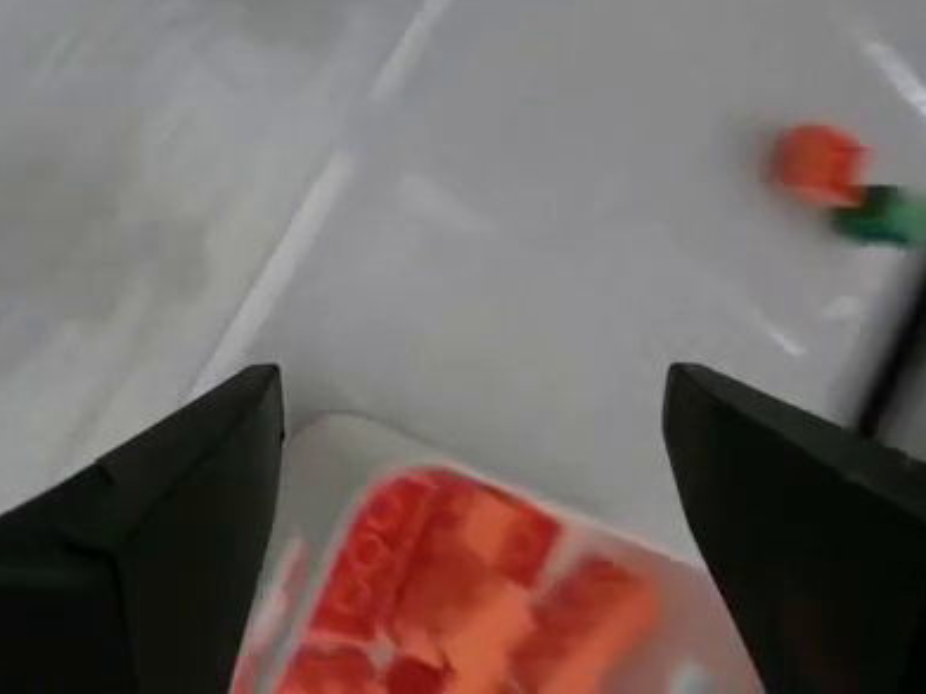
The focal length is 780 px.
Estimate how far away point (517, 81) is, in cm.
31.9
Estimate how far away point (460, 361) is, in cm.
32.2
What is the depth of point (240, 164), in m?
0.277
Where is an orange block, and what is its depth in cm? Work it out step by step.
Pixel: (818, 152)
Edges: (814, 204), (821, 124)
Span in pixels = √((821 − 814)² + (204 − 124)²) = 80 px
Real span ≈ 4.0 cm
Depth = focal length × real span / span in pixels = 780 × 4.0 / 80 = 39.0 cm
